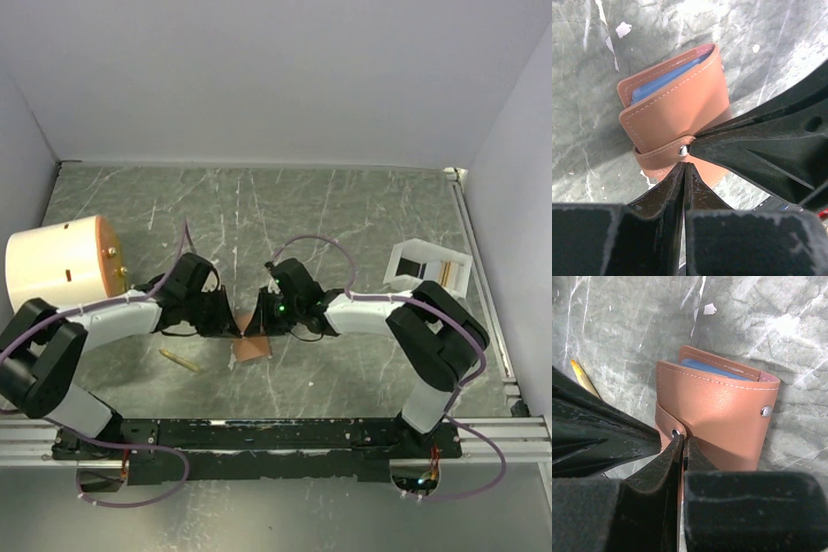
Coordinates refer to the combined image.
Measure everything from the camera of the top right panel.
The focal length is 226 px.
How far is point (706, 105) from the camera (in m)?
0.151
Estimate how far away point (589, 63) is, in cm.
11.7
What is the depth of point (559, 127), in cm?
12.1
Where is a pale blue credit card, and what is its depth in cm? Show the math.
Location: (662, 81)
Edge pixels: (631, 98), (709, 54)
Span in pixels = √((709 − 631)² + (98 − 54)²) = 90 px
Actual span ≈ 5.7 cm
Depth = focal length × actual span ÷ span in pixels = 226 × 5.7 ÷ 90 = 14.3 cm
